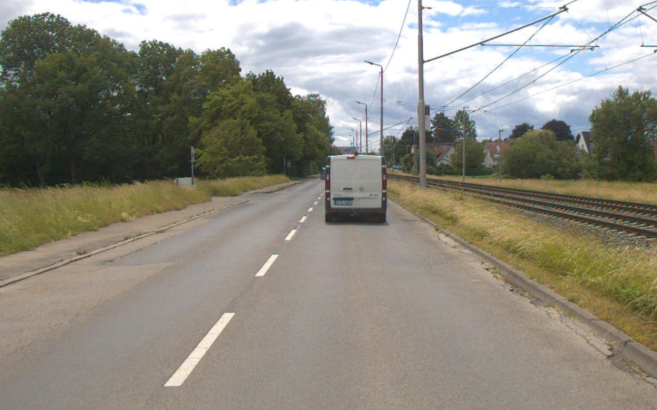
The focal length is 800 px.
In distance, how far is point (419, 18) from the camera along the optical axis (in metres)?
29.1

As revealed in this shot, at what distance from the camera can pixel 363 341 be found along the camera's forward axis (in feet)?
24.0

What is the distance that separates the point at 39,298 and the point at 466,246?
865cm

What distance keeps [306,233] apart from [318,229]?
170 centimetres

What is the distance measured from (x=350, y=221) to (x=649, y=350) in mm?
17967

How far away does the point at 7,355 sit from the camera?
7273mm

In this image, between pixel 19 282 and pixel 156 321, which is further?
pixel 19 282

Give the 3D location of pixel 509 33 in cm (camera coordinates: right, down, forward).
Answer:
(670, -606, 2899)

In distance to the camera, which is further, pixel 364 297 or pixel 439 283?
pixel 439 283

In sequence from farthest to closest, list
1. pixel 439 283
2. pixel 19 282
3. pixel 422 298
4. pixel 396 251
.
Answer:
pixel 396 251 → pixel 19 282 → pixel 439 283 → pixel 422 298

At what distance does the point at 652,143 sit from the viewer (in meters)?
73.7

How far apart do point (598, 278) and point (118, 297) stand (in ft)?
19.6

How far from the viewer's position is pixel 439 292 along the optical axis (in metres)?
10.3

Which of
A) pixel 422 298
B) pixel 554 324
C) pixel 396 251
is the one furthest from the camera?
pixel 396 251

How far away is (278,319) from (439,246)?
8.62 m

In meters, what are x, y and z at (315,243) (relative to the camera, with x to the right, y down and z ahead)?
(-0.28, 0.79, 16.95)

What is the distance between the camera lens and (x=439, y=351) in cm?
697

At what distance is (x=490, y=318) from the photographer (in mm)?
8559

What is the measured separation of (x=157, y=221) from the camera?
26.3 meters

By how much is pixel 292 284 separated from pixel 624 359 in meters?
5.24

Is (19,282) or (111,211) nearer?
(19,282)

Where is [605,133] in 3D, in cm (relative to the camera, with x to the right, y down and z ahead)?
(2662, -650, 7491)

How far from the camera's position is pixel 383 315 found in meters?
8.65
